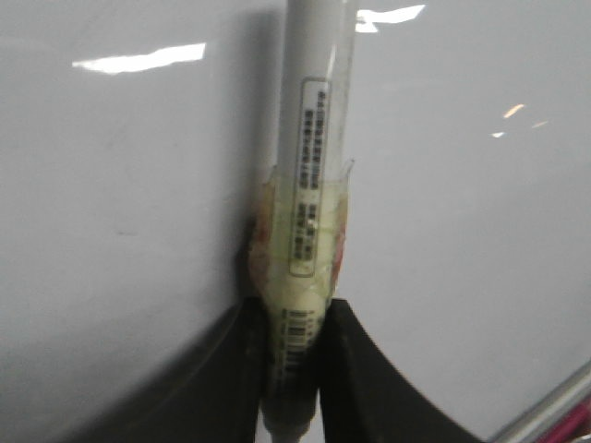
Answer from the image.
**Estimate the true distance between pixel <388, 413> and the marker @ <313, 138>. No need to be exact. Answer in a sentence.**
It's about 5 cm.

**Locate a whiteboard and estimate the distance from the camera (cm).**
<462, 185>, 15 cm

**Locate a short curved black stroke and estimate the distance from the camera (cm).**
I can't see the short curved black stroke here.

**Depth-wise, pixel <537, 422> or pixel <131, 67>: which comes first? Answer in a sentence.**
Pixel <131, 67> is in front.

